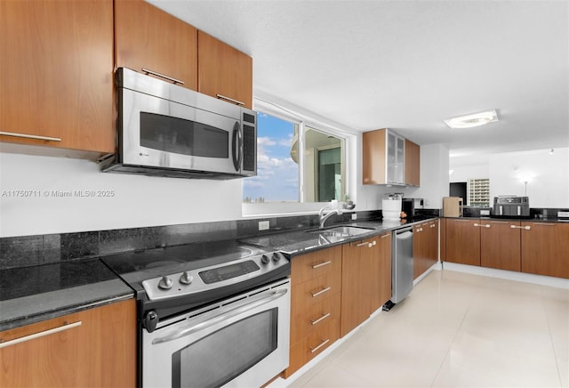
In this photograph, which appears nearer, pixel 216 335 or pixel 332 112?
pixel 216 335

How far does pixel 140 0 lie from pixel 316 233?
2017 millimetres

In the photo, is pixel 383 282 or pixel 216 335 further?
pixel 383 282

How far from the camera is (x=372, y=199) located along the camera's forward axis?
4102 mm

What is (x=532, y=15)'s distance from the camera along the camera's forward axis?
4.51ft

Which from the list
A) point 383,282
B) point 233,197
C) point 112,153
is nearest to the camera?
point 112,153

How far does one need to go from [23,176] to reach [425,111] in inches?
130

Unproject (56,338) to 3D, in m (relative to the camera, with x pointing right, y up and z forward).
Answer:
(-0.71, -0.45, 0.85)

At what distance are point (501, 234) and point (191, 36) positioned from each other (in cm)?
479

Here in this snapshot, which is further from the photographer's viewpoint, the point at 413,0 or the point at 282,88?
the point at 282,88

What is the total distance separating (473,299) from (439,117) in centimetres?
216

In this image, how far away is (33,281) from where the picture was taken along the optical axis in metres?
1.04

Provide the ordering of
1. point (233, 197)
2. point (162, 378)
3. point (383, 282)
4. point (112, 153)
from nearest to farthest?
point (162, 378), point (112, 153), point (233, 197), point (383, 282)

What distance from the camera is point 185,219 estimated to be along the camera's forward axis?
6.04 ft

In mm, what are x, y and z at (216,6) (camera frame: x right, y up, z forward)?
(-344, 946, 1373)

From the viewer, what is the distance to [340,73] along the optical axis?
6.74 feet

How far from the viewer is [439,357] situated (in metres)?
2.05

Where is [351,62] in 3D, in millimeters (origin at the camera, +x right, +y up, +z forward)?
(466, 910, 1886)

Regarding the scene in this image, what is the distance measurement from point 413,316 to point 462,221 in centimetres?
242

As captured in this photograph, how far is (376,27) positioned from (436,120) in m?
2.19

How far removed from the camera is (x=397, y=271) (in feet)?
9.52

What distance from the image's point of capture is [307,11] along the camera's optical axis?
4.52 ft

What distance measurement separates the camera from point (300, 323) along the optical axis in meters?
1.74
